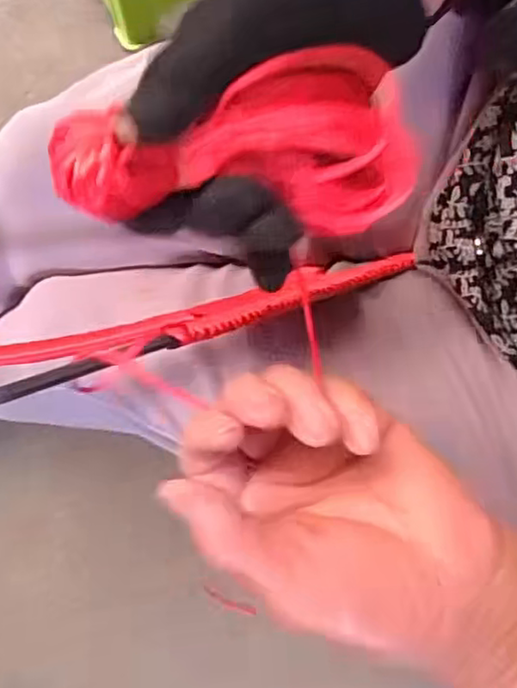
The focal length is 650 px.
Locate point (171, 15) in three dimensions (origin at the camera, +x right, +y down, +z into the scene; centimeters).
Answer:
(-11.2, -42.3, 76.8)

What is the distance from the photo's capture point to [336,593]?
244 mm

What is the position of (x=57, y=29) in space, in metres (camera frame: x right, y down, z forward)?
(-0.272, -0.425, 0.804)

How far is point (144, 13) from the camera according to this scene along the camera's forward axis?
2.430 ft

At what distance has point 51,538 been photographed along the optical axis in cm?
81.9

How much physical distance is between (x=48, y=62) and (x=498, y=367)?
751 millimetres

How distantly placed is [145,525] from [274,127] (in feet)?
2.317

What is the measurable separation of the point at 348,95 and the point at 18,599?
76.1 centimetres

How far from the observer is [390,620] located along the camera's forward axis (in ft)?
0.786

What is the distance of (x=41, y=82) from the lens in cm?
82.6

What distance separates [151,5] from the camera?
2.413 ft

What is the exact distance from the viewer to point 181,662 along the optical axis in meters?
0.848

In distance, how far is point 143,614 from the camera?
0.844m

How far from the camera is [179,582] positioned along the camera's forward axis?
2.791ft

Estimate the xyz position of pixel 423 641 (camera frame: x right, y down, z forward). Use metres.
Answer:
(0.055, 0.097, 0.240)
